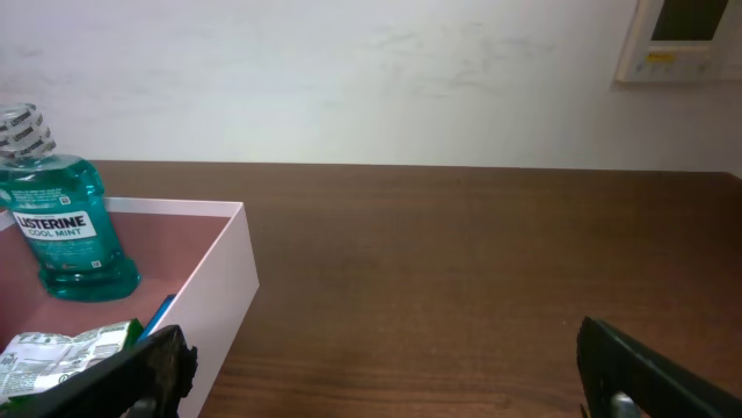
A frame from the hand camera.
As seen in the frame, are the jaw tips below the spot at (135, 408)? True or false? False.
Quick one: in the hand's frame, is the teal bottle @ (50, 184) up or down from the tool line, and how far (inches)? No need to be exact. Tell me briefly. It's 1 inch down.
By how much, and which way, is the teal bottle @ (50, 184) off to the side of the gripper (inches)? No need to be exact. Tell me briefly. Should be 9 inches left.
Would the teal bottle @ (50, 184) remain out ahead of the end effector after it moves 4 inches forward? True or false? True
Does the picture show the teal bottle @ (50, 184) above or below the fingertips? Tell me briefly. The teal bottle @ (50, 184) appears above the fingertips in the picture.
